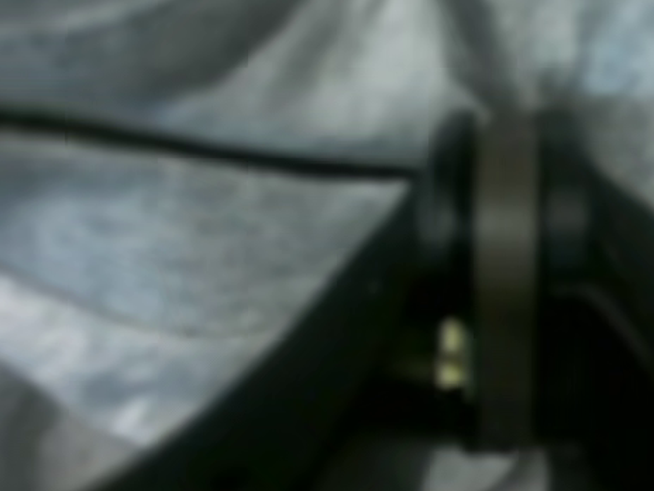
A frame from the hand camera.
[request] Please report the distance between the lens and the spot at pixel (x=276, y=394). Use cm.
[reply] Estimated at 7.2 cm.
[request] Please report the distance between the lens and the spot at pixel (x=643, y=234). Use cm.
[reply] Estimated at 8.3 cm.
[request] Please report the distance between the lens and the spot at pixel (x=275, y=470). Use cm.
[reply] Estimated at 6.3 cm.
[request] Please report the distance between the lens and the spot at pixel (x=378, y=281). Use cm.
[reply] Estimated at 8.7 cm.
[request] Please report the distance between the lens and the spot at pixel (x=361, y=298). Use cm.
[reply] Estimated at 8.4 cm.
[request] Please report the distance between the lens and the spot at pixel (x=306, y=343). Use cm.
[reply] Estimated at 7.9 cm.
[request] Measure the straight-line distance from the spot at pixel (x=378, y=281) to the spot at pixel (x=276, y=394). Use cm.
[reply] 2.0 cm or so.
